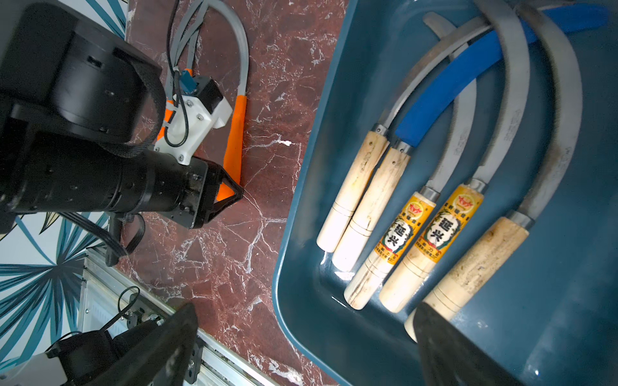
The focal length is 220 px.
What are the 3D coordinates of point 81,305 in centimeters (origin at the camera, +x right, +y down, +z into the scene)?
(-54.5, 26.5, 53.2)

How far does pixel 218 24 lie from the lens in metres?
0.334

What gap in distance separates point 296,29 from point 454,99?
0.666 feet

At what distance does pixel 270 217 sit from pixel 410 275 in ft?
0.585

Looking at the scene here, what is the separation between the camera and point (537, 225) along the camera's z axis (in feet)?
0.591

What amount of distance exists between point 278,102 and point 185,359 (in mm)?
267

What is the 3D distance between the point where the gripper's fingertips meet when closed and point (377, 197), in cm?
14.4

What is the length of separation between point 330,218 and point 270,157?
119 mm

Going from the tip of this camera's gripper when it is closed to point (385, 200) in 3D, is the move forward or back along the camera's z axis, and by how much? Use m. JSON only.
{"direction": "forward", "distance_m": 0.117}

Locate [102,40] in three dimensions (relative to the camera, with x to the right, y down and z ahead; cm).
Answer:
(-11.2, -7.8, 12.0)

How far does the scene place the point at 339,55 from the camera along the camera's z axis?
179 millimetres

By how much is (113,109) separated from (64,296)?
647 millimetres

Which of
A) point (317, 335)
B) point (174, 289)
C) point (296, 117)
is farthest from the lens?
point (174, 289)

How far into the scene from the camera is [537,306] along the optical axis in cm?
18.0

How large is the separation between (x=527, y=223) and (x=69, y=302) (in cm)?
85.0

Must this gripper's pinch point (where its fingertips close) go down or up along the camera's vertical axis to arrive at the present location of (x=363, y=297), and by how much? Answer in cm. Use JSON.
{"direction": "down", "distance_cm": 5.1}

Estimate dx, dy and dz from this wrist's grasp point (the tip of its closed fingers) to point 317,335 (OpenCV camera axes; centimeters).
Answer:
(1.3, 8.2, 11.7)

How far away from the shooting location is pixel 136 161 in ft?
0.594

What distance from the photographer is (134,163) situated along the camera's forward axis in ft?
0.587

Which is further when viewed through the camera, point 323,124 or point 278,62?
point 278,62

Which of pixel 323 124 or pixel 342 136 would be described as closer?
pixel 323 124

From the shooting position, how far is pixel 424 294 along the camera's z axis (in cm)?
21.6

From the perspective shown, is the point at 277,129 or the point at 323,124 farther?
the point at 277,129

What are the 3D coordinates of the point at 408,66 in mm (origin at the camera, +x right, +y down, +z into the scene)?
(106, -116, 218)

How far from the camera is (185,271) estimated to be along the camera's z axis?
0.376 meters

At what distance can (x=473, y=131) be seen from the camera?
0.196 meters

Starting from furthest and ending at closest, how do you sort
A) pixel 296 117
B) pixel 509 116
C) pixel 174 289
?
1. pixel 174 289
2. pixel 296 117
3. pixel 509 116
